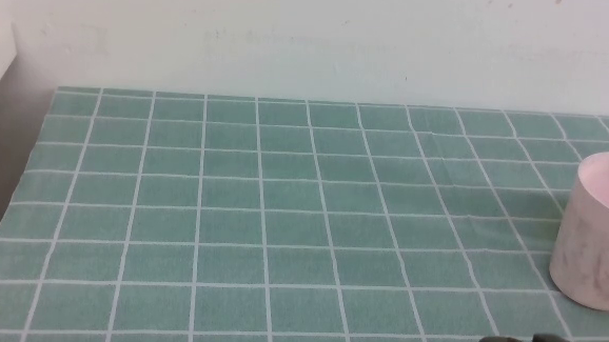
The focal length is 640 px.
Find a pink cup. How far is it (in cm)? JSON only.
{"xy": [591, 237], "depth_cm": 42.7}
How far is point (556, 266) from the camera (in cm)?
46.9
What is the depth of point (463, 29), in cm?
61.8
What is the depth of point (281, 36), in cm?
61.2
